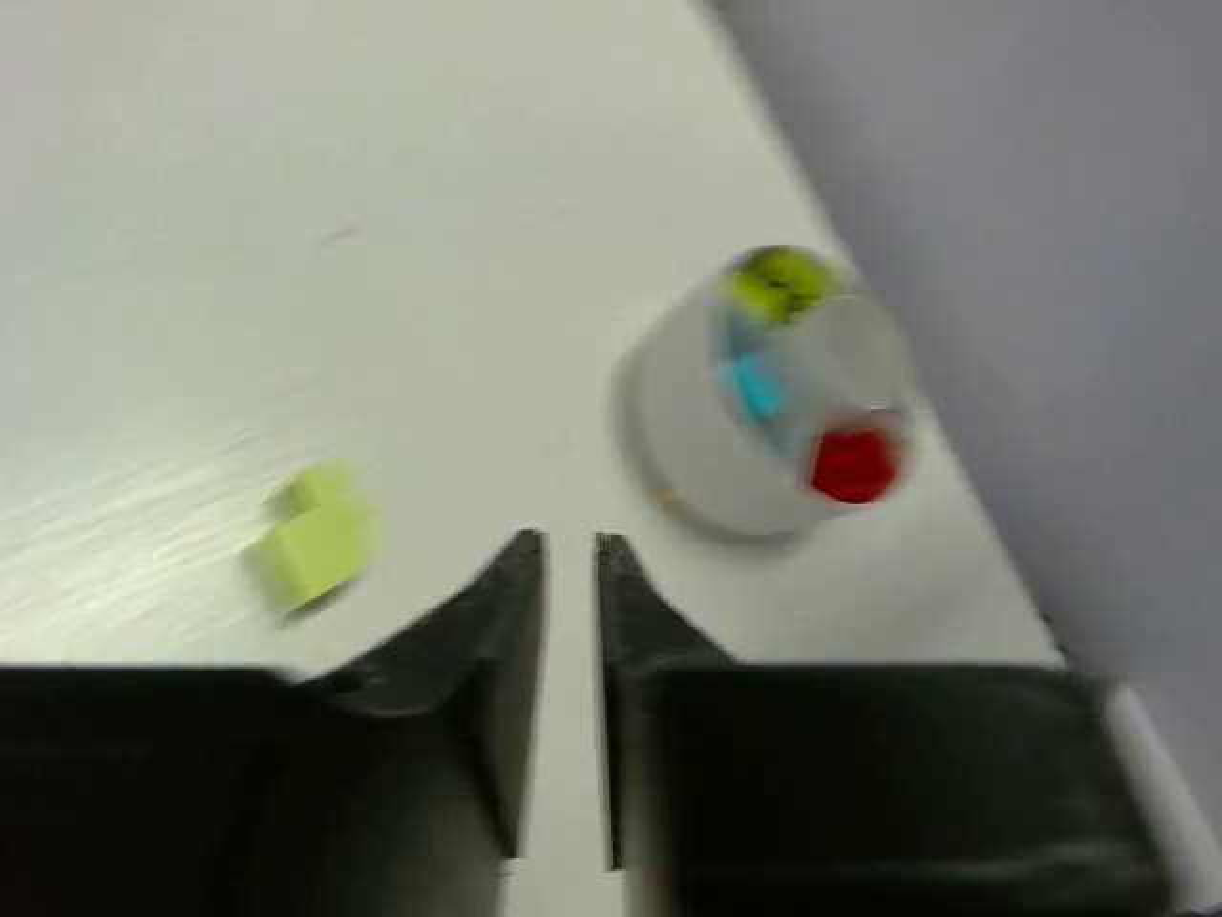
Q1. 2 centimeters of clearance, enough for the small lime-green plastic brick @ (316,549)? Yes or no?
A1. No

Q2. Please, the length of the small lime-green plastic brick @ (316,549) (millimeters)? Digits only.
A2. 51

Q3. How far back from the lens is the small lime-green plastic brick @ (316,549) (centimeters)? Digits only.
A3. 29.0

